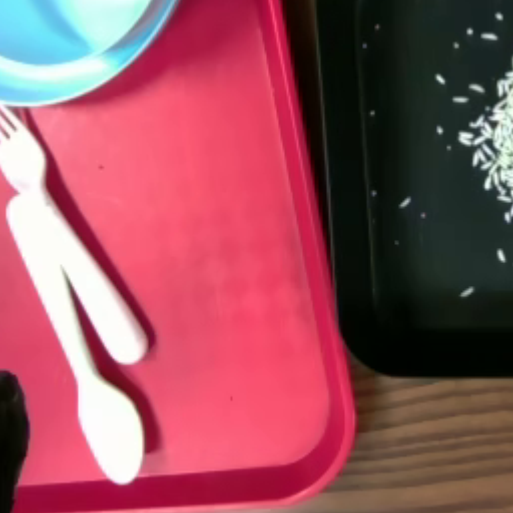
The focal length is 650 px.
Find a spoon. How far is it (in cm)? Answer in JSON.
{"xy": [109, 411], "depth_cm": 33.4}
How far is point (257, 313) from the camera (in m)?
0.324
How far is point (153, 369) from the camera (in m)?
0.338
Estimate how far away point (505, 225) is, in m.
0.295
